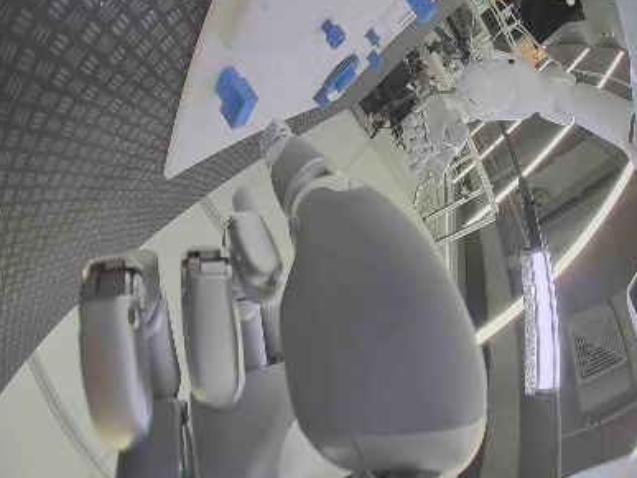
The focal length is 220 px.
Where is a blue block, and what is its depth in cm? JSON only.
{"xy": [237, 99], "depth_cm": 12.1}
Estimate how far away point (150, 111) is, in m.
0.103
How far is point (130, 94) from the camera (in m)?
0.082
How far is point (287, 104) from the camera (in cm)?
26.6
